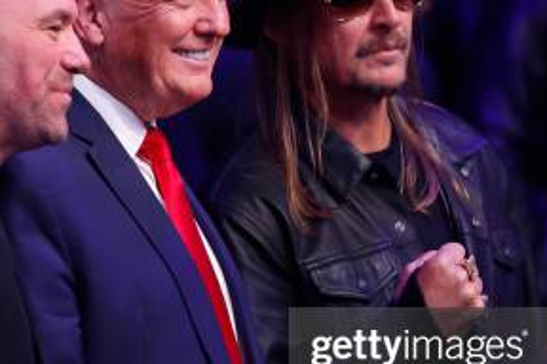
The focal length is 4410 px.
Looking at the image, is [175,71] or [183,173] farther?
[183,173]

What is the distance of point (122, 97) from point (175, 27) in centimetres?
16

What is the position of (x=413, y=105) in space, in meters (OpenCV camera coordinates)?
(0.25, -0.14, 8.05)

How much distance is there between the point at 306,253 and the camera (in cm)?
749

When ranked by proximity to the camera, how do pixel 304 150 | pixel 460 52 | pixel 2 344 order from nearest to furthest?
pixel 2 344
pixel 304 150
pixel 460 52

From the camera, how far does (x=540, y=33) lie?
11765mm

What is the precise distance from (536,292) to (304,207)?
66cm

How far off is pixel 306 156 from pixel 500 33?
13.5ft

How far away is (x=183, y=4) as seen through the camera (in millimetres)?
7206

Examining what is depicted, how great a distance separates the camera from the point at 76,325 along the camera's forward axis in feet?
21.8

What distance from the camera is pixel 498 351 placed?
765 cm

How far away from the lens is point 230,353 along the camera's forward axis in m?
7.10

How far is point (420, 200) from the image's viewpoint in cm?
770

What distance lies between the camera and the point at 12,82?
21.7 feet

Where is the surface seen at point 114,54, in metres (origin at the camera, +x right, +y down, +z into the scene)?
(-0.26, -0.21, 7.20)

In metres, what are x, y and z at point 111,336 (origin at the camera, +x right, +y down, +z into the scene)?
(-0.25, 0.24, 6.71)

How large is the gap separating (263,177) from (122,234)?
0.81 m

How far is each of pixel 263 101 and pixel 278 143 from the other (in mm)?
153

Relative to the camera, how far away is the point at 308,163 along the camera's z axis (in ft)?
25.2

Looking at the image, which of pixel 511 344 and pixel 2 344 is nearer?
pixel 2 344

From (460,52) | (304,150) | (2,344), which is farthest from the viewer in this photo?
(460,52)

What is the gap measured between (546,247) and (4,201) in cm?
509
